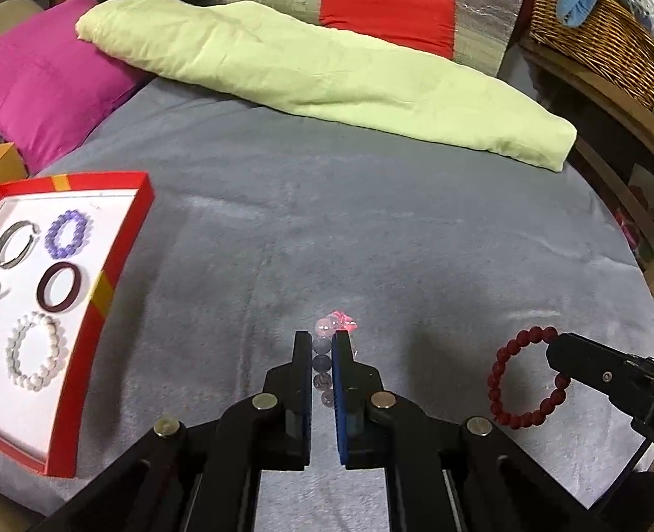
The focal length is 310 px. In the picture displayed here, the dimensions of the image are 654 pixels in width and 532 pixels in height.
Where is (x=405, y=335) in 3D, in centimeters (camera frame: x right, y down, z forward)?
(5.8, 5.1, 22.2)

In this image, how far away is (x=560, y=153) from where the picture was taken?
439mm

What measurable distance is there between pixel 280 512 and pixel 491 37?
3.830ft

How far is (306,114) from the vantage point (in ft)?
1.37

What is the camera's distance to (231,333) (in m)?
0.20

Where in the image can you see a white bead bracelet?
[38, 357]

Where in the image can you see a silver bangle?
[15,244]

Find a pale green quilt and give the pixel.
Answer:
[317, 83]

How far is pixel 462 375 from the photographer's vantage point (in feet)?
0.68

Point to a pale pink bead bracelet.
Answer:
(331, 324)

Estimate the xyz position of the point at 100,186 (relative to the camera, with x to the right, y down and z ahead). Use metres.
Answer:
(-0.230, -0.080, 0.250)

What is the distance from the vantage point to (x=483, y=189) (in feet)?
1.22

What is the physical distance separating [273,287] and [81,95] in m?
0.43

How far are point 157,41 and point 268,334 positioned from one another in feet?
1.41

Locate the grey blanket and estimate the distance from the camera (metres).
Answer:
[368,226], 0.290 metres

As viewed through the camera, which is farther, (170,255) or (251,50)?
(251,50)

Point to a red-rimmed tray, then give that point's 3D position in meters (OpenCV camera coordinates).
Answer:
(133,236), at (-0.167, -0.025, 0.234)

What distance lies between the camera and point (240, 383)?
0.604ft

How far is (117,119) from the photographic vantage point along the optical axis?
358mm

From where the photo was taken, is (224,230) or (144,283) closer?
(144,283)

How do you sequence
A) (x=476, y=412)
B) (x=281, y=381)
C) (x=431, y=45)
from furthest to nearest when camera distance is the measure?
(x=431, y=45), (x=476, y=412), (x=281, y=381)

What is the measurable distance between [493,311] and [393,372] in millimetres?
114

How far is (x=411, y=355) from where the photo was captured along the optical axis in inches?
8.36
